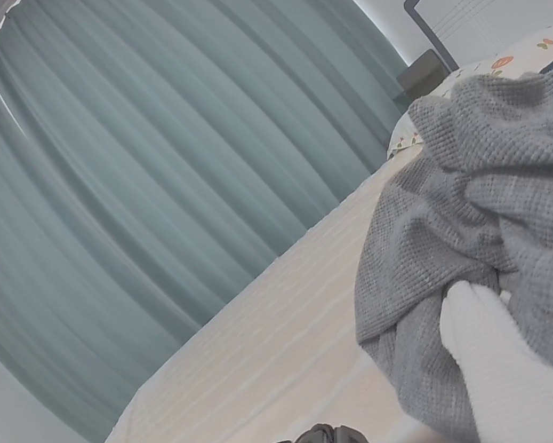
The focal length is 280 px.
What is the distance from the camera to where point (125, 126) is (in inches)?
52.48

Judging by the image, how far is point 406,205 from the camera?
17.5 cm

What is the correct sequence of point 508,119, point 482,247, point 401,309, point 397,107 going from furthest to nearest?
point 397,107, point 401,309, point 482,247, point 508,119

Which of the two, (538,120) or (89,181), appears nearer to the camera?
(538,120)

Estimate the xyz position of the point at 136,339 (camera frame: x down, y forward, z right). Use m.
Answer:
(0.645, 1.466, -0.852)

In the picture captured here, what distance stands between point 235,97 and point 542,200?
137.3cm

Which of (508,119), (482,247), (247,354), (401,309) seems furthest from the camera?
(247,354)

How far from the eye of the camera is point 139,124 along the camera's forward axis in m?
1.33

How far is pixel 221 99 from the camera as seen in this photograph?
4.255 ft

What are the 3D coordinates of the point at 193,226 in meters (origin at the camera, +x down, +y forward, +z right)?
(0.014, 1.371, -0.407)

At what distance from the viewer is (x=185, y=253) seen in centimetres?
139.0

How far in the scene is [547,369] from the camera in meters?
0.06

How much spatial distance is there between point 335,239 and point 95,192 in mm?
1344

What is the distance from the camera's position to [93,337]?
4.871 feet

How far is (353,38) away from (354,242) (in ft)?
4.12

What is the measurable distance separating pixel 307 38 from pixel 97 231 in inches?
56.09

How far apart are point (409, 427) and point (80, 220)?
173.3cm

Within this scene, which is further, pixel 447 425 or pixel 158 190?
pixel 158 190

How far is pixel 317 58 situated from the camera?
4.222 ft

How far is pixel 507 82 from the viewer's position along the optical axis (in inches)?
4.41

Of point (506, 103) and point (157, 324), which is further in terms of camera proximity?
point (157, 324)

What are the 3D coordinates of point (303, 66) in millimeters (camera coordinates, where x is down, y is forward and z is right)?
(-745, 1283, 104)

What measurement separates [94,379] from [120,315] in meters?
0.61
